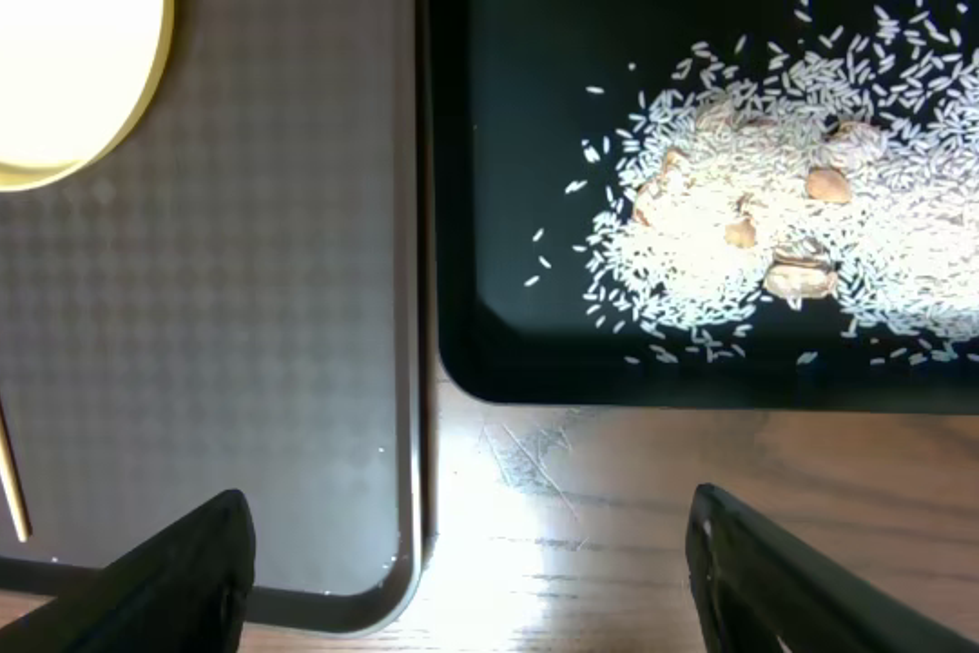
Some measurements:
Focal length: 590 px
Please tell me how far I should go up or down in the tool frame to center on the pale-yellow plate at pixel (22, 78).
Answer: 6.2 cm up
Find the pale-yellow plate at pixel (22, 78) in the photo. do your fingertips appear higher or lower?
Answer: lower
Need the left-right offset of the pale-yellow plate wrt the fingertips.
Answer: 22.0 cm to the left
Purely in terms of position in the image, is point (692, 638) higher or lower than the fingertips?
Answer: lower
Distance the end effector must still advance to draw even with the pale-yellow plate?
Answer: 24.3 cm
